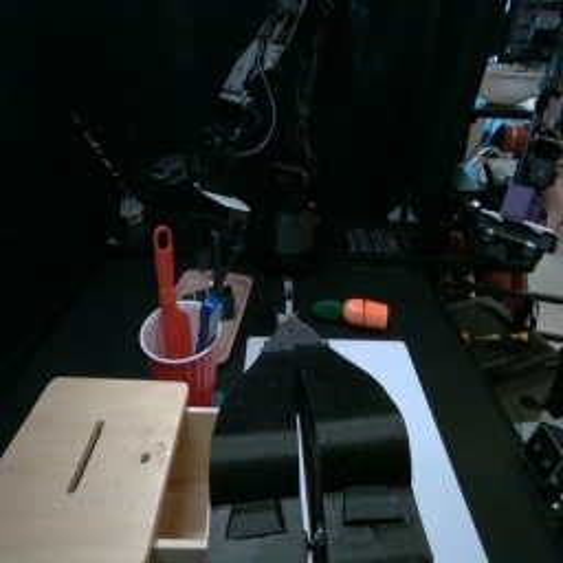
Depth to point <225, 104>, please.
56.5 cm.
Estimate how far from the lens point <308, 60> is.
69.5 cm.
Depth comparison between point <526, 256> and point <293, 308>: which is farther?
Point <526, 256>.
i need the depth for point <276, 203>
77.5 cm.
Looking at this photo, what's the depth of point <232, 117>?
56.8 cm.
